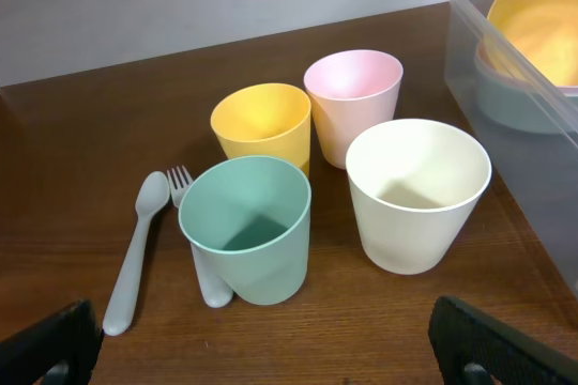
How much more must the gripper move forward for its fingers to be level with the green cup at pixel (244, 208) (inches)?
Still 5.9 inches.
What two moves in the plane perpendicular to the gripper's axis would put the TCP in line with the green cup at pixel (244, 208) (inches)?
You'd move 0.7 inches left and 1.9 inches down.
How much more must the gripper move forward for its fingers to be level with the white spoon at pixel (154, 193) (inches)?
Still 9.0 inches.
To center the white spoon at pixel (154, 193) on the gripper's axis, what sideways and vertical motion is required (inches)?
Shift 4.3 inches left and 2.9 inches down.
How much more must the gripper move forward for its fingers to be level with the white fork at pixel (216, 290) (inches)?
Still 4.9 inches.
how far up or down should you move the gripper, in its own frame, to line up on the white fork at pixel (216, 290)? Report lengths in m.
Move 0.102 meters down.
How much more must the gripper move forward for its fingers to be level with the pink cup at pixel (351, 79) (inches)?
Still 9.9 inches.
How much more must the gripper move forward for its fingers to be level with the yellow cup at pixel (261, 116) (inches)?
Still 8.9 inches.
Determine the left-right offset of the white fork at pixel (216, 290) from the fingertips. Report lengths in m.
Estimate: 0.037 meters left.
